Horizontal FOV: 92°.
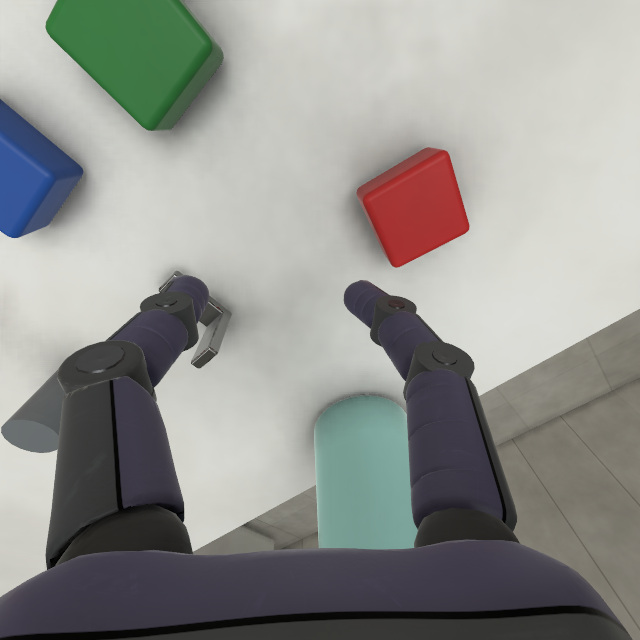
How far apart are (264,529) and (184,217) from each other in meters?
2.606

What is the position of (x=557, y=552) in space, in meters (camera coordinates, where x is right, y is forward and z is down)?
(1.071, 1.385, 1.048)

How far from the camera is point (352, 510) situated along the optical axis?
20.7 centimetres

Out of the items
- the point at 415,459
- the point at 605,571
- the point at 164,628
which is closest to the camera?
the point at 164,628

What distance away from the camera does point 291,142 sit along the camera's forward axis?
177 mm

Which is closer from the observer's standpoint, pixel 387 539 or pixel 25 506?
pixel 387 539

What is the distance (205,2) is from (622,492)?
6.795ft

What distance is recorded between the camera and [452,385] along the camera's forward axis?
8.2 cm

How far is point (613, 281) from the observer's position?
23.9cm

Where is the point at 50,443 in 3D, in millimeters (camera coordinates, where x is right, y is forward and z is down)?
(-189, 216, 87)

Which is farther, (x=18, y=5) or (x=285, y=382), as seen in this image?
(x=285, y=382)

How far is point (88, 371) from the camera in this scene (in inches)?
3.01

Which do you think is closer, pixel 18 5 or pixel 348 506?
pixel 18 5

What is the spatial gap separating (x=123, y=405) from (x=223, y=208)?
155 millimetres

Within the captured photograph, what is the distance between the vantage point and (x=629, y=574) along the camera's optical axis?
3.983ft

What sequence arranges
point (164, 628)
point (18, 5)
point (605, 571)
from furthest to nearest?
point (605, 571)
point (18, 5)
point (164, 628)

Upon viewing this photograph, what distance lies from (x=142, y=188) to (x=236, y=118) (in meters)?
0.071

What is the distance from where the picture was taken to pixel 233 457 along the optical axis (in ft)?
1.091

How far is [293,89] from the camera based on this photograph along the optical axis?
6.46 inches

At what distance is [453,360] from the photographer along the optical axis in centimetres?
9.1

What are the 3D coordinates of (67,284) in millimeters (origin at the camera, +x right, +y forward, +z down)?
(-178, 216, -25)
